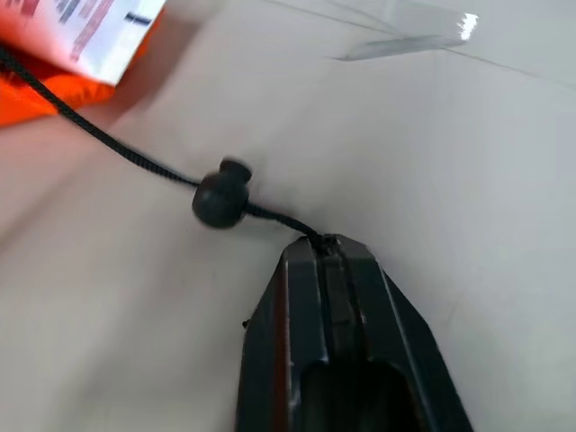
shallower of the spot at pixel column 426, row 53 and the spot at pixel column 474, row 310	The spot at pixel column 474, row 310
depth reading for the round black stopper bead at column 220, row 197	0.091m
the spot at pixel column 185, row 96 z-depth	0.124m
